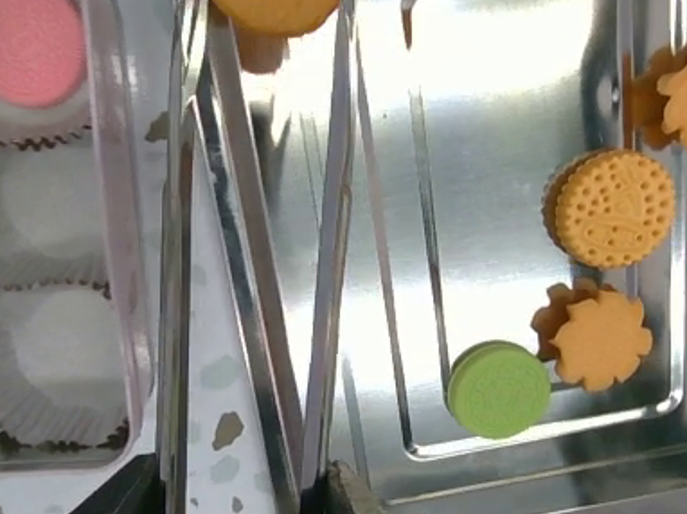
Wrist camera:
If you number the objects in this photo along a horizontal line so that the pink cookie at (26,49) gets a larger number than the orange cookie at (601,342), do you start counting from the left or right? Right.
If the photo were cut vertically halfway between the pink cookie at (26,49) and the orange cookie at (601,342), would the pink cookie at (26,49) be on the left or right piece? Left.
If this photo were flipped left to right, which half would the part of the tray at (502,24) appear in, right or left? Left.
